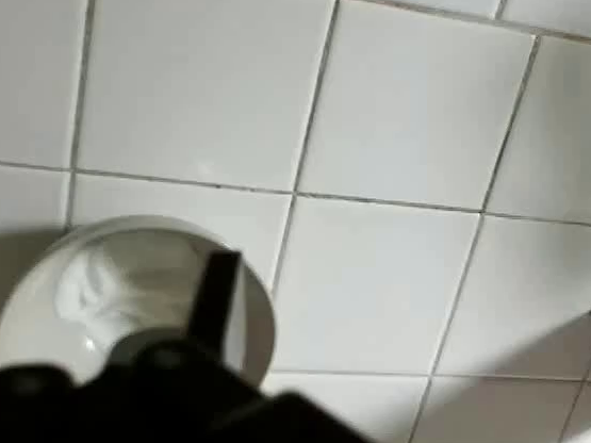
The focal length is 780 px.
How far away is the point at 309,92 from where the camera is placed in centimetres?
38.2

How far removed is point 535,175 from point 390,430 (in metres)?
0.18

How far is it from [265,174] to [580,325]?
0.764ft

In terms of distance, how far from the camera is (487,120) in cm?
41.1

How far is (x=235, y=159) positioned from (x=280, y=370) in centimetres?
13.3

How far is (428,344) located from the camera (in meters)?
0.47

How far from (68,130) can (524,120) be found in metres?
0.23

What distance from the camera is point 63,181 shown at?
37.4 centimetres

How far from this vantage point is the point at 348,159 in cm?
40.3

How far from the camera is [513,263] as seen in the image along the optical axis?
0.46 metres

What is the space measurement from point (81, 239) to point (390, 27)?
0.18 meters

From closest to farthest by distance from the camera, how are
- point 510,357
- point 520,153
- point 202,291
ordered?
point 202,291 < point 520,153 < point 510,357

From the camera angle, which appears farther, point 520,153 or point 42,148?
point 520,153

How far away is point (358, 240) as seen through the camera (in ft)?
1.39

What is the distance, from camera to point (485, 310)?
0.47m

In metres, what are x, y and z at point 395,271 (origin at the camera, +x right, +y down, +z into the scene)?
(0.056, 0.028, 0.439)

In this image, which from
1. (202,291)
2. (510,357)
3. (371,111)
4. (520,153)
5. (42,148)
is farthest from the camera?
(510,357)

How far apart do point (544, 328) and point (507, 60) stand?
17.8 cm

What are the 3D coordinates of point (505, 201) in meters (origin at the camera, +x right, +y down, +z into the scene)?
(0.118, -0.011, 0.436)

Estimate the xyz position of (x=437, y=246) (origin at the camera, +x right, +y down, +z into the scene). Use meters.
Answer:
(0.080, 0.014, 0.438)

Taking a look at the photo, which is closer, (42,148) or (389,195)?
(42,148)

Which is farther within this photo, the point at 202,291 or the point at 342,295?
the point at 342,295

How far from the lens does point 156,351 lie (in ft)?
0.39
